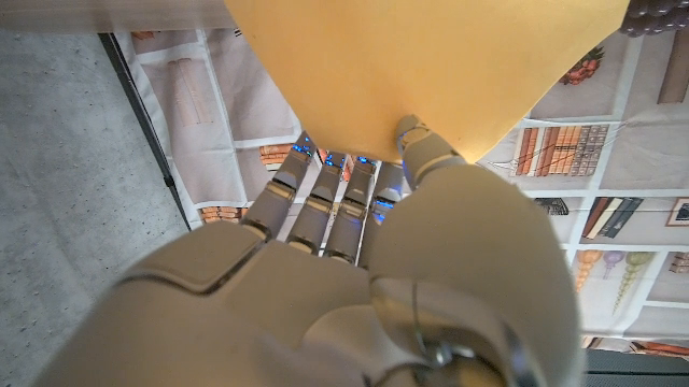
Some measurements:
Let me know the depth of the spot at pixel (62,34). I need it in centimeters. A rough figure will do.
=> 52 cm, roughly.
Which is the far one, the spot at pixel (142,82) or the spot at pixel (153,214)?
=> the spot at pixel (153,214)
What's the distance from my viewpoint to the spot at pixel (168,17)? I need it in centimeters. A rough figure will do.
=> Close to 39 cm.
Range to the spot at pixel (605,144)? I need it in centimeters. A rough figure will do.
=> 52 cm or so.
